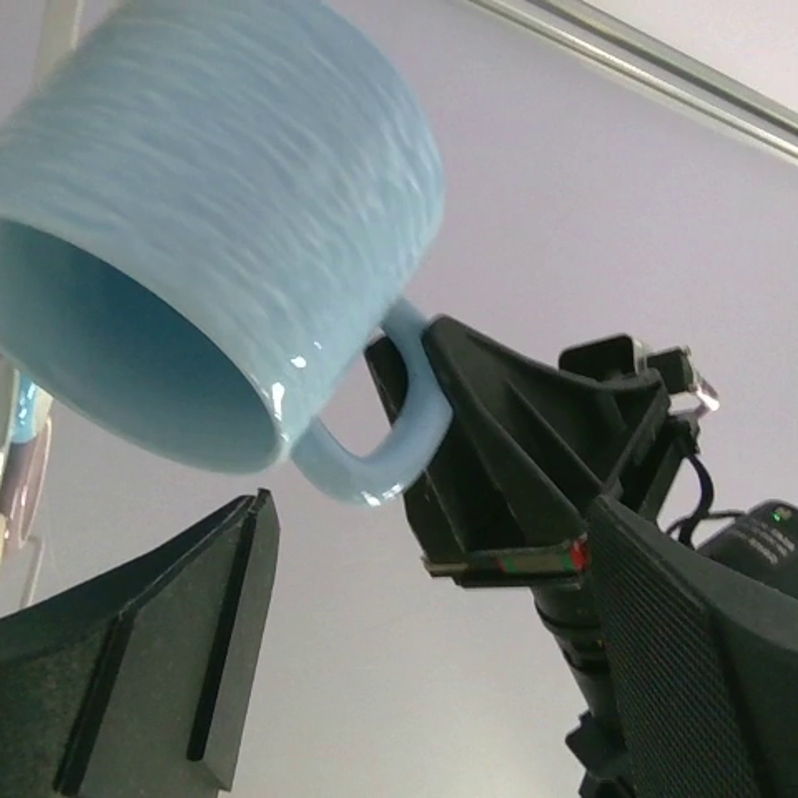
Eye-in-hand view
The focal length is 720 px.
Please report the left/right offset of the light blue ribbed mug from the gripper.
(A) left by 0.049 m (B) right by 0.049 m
(A)
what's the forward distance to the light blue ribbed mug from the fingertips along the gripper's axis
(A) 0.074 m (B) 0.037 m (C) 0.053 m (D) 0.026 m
(B)
